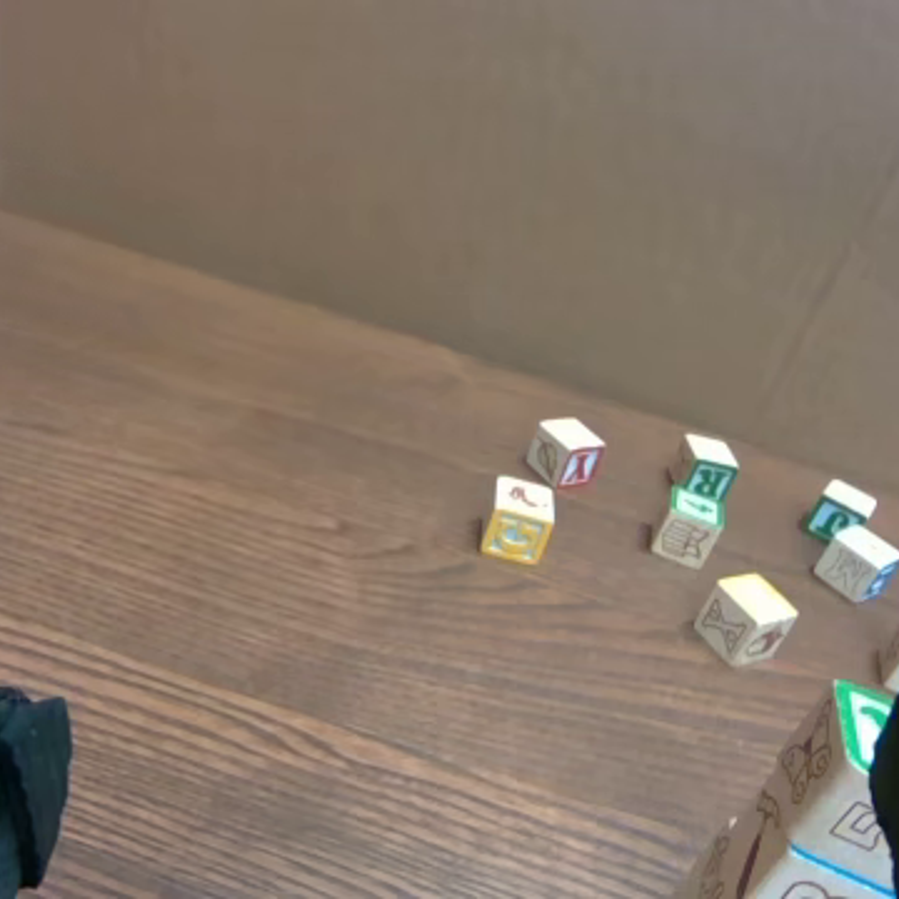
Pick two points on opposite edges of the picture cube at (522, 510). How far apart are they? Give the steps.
Actual size ~ 4.0 cm
Edges: (510, 560), (530, 483)
Size in the image = sqrt((530 - 510)**2 + (560 - 483)**2) = 80 px
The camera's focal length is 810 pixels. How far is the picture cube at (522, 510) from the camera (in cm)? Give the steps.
Distance = focal length * actual size / size in the image = 810 * 4.0 / 80 = 40.5 cm
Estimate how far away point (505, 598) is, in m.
0.39
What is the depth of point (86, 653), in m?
0.30
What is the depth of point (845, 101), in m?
0.50
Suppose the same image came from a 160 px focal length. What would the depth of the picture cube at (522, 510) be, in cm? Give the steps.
Distance = focal length * actual size / size in the image = 160 * 4.0 / 80 = 8.0 cm
